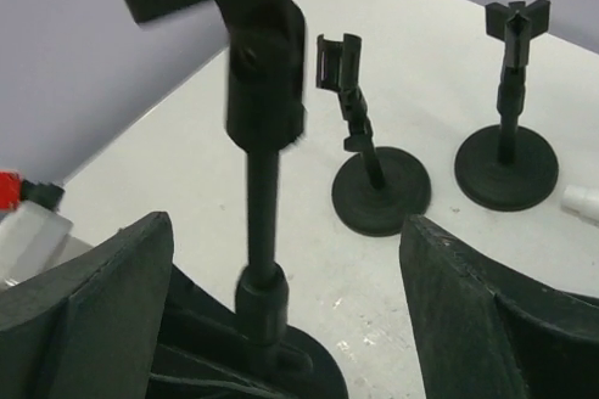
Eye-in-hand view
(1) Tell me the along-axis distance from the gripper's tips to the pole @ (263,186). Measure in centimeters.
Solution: approx. 2.8 cm
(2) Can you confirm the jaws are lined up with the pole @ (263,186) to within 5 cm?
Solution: yes
